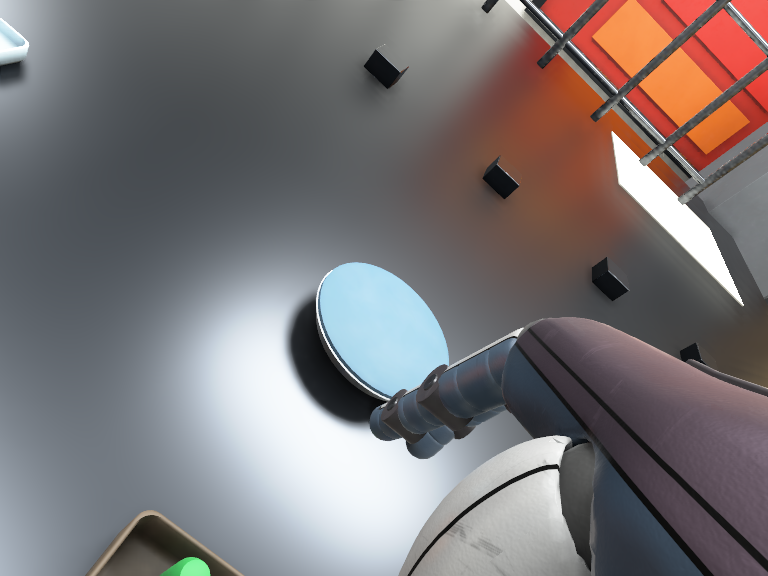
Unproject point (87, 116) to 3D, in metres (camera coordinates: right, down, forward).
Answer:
(-0.274, -0.158, 0.493)

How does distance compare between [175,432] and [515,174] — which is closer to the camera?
[175,432]

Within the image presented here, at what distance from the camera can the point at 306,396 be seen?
462 mm

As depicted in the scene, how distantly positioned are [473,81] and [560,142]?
1.193 feet

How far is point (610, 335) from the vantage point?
9.7 cm

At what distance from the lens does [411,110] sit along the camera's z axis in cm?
99.4

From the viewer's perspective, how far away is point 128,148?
50.2 cm

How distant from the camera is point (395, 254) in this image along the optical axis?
678mm

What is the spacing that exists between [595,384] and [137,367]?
0.371 meters

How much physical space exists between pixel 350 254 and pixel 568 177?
0.969m

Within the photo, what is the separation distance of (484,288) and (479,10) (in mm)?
1604

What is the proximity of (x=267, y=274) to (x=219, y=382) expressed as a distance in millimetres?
134

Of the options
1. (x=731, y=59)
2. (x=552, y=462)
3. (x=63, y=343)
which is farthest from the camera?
(x=731, y=59)

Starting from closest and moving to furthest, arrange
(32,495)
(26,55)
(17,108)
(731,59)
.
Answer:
(32,495) < (17,108) < (26,55) < (731,59)

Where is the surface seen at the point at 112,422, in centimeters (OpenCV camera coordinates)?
(-17.9, 8.9, 35.2)

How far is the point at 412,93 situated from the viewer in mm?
1048

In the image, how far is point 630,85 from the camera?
2.013 m

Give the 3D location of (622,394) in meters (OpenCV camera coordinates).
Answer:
(0.033, 0.015, 0.075)

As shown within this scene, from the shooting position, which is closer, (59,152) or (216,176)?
(59,152)

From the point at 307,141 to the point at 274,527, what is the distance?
1.604 ft

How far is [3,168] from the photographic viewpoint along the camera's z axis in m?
0.410

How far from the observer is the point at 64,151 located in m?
0.455

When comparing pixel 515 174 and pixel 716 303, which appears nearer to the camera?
pixel 515 174
